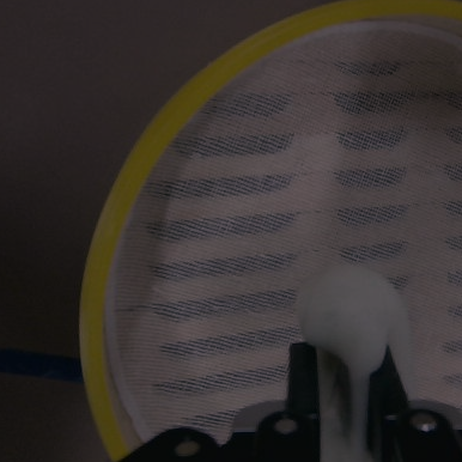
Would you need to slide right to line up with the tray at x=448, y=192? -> Yes
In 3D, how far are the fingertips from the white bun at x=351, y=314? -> About 1.9 centimetres straight-line.
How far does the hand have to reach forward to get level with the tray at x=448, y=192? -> 7.6 centimetres from the fingertips.
